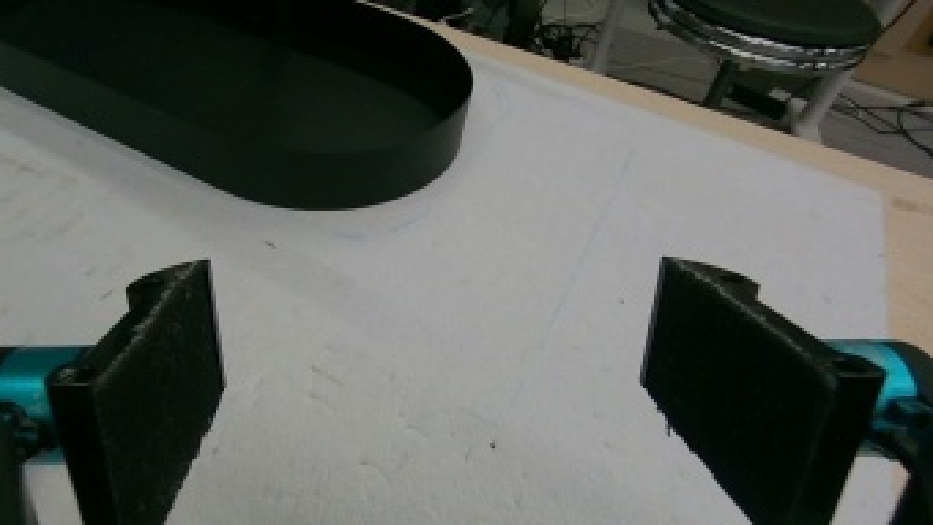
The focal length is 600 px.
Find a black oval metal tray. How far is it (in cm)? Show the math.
Location: (294, 99)
Opposite edges: (45, 103), (466, 103)
Apparent size = 466 − 45 = 421 px
True size ≈ 21.1 cm
Depth = focal length × true size / apparent size = 600 × 21.1 / 421 = 30.1 cm
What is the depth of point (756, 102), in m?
1.747
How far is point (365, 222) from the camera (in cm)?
25.9
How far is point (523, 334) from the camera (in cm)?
22.3
